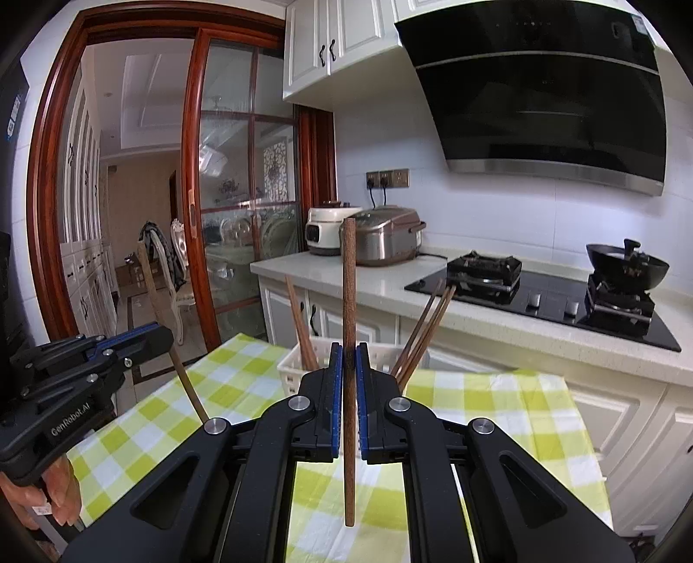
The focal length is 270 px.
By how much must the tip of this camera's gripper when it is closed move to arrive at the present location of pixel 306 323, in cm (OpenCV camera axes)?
(-16.1, 10.5, 86.9)

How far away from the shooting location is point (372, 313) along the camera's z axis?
0.748 m

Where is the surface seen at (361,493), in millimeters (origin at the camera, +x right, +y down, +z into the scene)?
(16, 256, 258)

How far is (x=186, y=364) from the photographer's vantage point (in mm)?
1771

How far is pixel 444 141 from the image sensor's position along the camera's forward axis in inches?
33.86

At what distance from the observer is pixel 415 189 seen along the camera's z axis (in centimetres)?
116.8

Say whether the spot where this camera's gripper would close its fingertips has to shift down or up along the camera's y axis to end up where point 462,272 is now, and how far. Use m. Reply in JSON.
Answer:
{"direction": "up", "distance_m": 0.079}

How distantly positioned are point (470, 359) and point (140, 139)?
16.550 feet

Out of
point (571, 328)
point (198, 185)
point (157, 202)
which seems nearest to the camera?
point (571, 328)

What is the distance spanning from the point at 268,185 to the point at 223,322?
2.539ft

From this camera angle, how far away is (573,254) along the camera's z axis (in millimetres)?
742

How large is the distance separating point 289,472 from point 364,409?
0.032m

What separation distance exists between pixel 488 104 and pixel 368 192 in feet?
2.636

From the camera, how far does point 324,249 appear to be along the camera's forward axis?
1.211 meters

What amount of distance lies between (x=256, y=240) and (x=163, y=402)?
1079 millimetres

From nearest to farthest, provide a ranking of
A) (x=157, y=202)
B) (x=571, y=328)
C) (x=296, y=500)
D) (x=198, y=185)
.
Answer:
(x=296, y=500) < (x=571, y=328) < (x=198, y=185) < (x=157, y=202)

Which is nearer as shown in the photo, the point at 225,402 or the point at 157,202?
the point at 225,402

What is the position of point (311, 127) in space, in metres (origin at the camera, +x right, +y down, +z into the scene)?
(-0.222, -0.947, 1.385)

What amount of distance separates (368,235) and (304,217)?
0.701m

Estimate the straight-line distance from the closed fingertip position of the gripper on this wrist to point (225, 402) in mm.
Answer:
413

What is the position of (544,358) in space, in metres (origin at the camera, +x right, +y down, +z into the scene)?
(0.401, 0.147, 0.426)

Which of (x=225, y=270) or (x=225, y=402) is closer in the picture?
(x=225, y=402)

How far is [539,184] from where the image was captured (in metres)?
0.773

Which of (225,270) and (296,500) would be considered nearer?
(296,500)

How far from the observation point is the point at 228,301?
1.289 metres

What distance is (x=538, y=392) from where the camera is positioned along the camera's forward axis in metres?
0.384

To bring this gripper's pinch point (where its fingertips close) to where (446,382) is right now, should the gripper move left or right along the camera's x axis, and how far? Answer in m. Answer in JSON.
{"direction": "right", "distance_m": 0.187}
